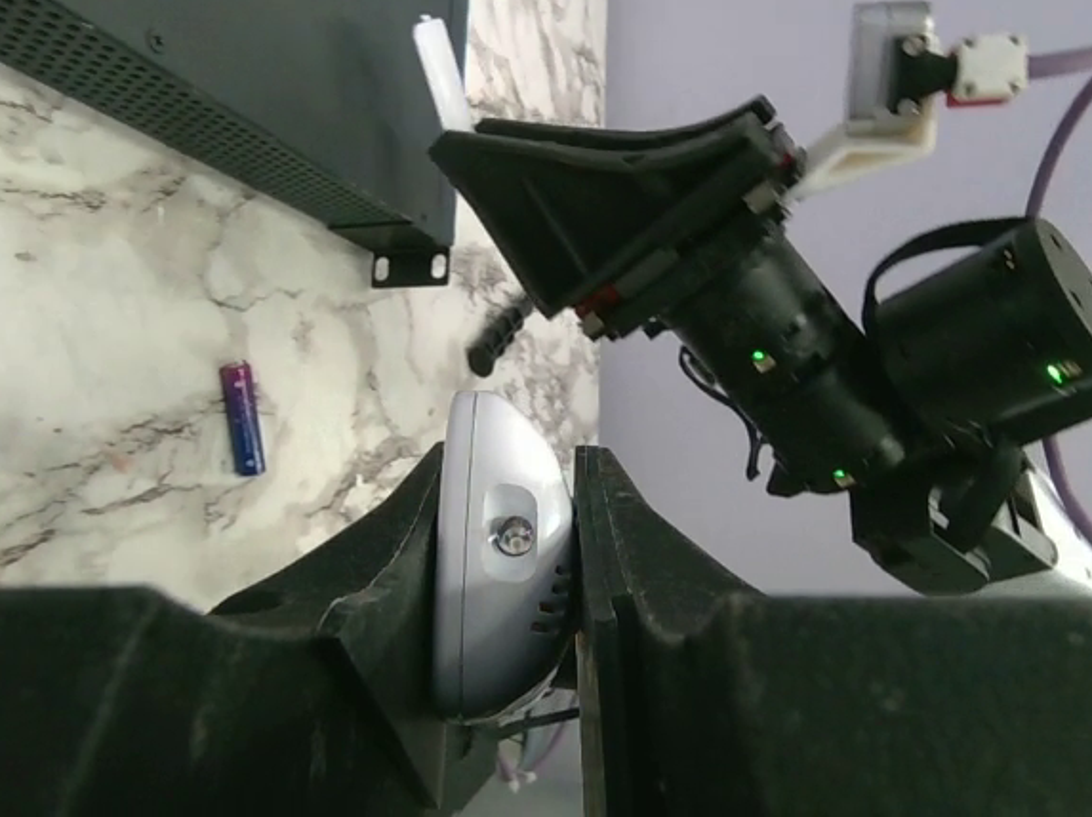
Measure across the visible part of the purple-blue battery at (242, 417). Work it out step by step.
True size: about 4.4 cm
Edge pixels: (234, 365), (252, 476)
Apparent size = sqrt((252 - 234)^2 + (476 - 365)^2) = 112 px
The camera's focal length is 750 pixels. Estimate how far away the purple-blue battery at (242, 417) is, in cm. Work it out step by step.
Depth = focal length * true size / apparent size = 750 * 4.4 / 112 = 29.5 cm
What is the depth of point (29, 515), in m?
0.208
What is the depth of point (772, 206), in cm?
23.9
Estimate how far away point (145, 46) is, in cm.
19.2
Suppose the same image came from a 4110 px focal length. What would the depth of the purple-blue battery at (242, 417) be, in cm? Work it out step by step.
Depth = focal length * true size / apparent size = 4110 * 4.4 / 112 = 161.5 cm
